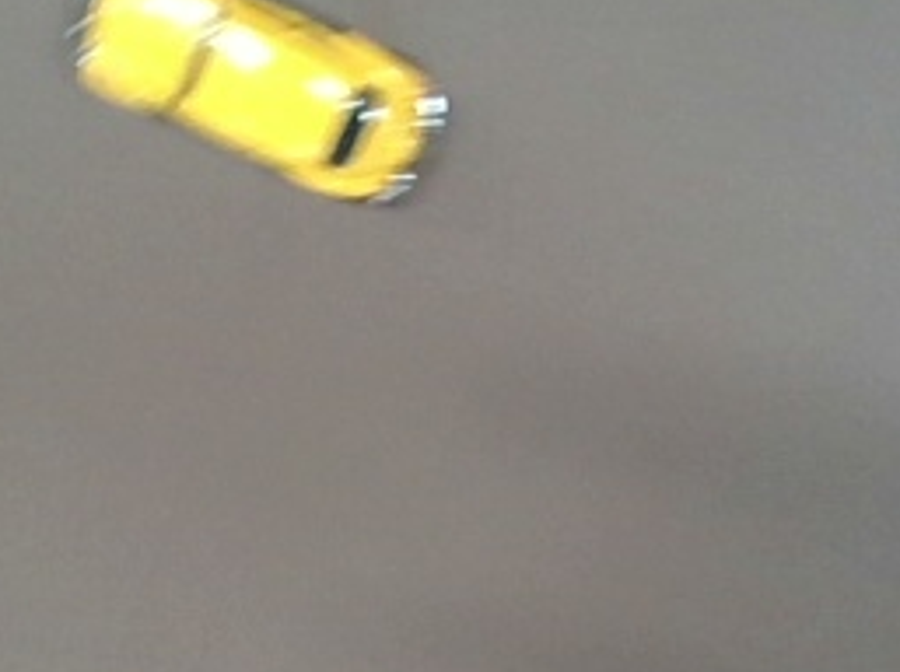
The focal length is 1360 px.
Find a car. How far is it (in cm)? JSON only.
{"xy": [260, 71], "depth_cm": 39.5}
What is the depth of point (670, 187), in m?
0.43
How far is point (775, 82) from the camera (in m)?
0.42
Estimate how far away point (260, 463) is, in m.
0.47
